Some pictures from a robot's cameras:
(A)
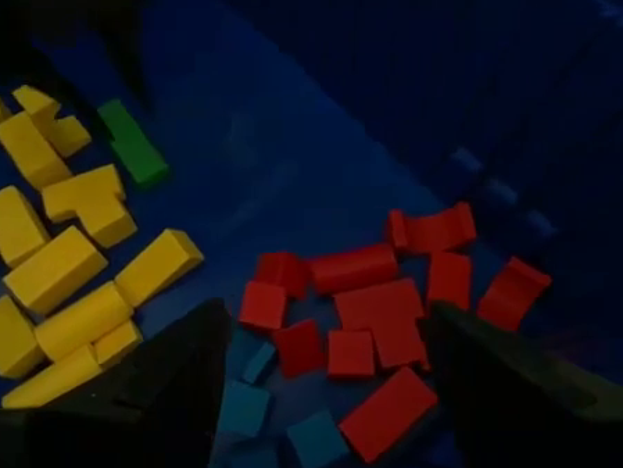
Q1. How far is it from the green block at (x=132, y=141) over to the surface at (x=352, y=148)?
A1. 7.4 in

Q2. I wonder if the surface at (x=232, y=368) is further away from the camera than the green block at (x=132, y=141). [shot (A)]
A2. no

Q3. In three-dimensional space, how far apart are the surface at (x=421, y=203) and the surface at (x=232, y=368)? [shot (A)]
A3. 7.9 in

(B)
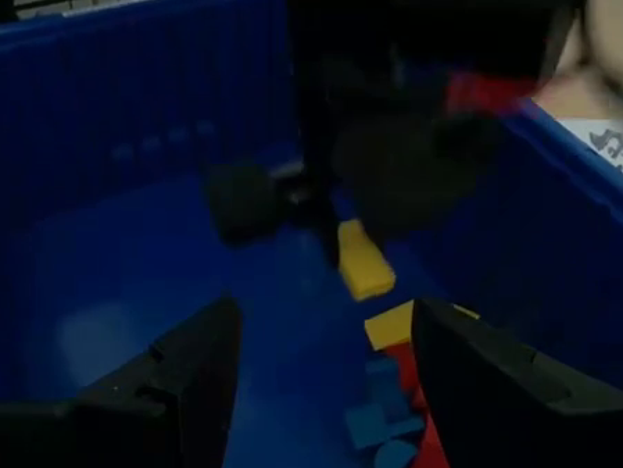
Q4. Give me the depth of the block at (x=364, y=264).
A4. 13.1 in

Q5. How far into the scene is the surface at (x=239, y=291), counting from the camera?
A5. 17.5 in

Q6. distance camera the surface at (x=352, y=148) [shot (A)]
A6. 15.6 in

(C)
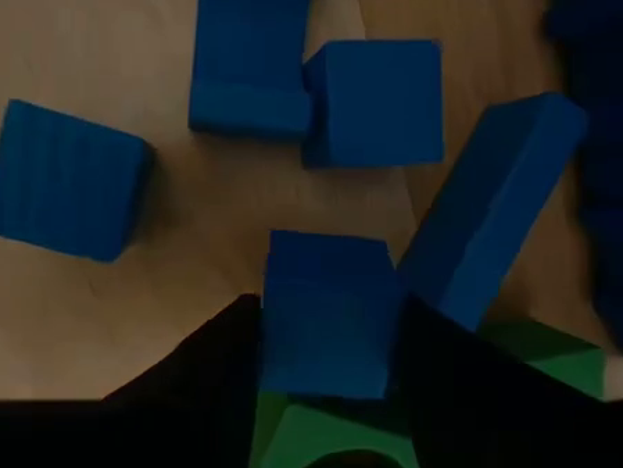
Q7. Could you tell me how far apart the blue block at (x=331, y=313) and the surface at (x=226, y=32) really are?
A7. 2.9 in

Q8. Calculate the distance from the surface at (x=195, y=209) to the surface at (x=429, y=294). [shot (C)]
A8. 2.8 in

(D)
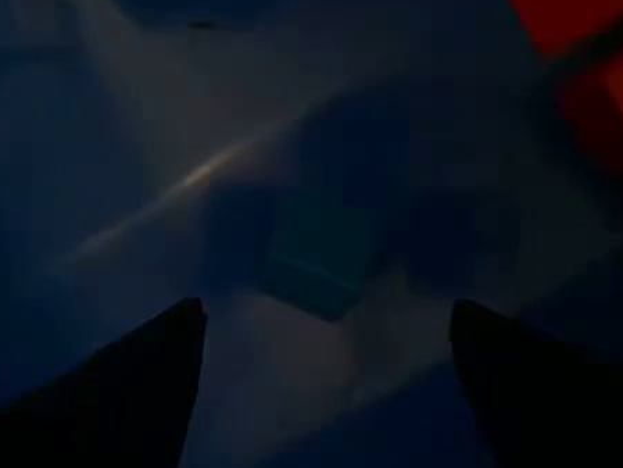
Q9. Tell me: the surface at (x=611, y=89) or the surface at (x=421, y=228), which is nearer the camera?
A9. the surface at (x=611, y=89)

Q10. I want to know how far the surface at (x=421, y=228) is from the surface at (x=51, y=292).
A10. 5.5 in

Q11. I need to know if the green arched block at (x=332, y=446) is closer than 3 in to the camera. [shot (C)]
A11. no

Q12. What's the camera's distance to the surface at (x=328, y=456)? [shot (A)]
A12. 10.9 in

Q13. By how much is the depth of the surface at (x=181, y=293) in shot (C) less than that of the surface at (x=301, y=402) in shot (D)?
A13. 1.3 in

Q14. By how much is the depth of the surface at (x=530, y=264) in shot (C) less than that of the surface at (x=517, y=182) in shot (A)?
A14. 5.6 in

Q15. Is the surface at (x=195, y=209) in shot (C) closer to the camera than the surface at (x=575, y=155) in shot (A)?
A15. yes

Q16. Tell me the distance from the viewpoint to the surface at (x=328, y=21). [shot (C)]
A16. 5.3 in

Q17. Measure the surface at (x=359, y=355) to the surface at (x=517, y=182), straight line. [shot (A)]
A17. 6.1 in

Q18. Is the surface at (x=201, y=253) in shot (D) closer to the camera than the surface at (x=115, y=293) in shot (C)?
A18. no

